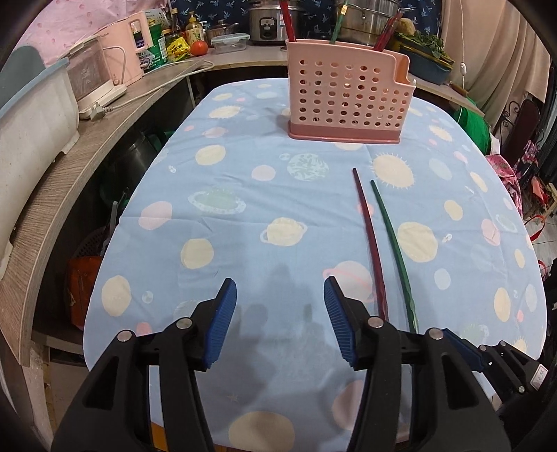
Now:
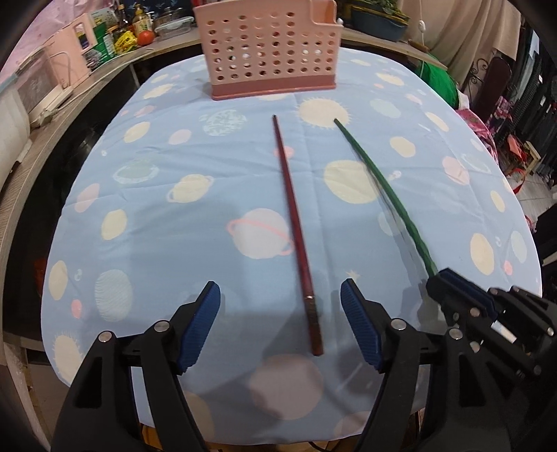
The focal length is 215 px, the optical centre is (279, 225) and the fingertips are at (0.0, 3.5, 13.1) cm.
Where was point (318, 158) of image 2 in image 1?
[392, 218]
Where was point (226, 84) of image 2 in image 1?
[307, 125]
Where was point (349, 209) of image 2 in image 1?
[415, 266]
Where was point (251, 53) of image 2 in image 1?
[336, 100]
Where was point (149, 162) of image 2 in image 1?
[232, 194]
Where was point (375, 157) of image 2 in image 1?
[434, 220]
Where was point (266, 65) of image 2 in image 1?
[347, 114]
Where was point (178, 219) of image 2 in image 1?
[273, 262]
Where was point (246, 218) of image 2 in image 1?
[338, 269]
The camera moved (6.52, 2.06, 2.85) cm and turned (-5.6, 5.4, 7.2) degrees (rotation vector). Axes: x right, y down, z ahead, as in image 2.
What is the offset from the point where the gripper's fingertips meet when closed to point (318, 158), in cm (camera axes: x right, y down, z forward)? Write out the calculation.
Same point in image 1: (392, 218)
Lens distortion: too large to triangulate
Depth by eye ≈ 19.5 cm
Right of the camera ≈ 3.8 cm
Down from the camera ≈ -6.4 cm
Offset = (right, down, depth) - fingertips = (3.8, -6.4, 19.5) - (0.0, 3.5, 13.1) = (3.8, -9.9, 6.4) cm
Would the fingertips close on that exact spot? no
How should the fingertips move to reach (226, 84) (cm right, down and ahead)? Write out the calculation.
Same point in image 1: (307, 125)
Lens distortion: too large to triangulate
Depth by eye ≈ 24.0 cm
Right of the camera ≈ -7.2 cm
Down from the camera ≈ -19.3 cm
Offset = (right, down, depth) - fingertips = (-7.2, -19.3, 24.0) - (0.0, 3.5, 13.1) = (-7.2, -22.8, 10.9) cm
Would the fingertips close on that exact spot? no
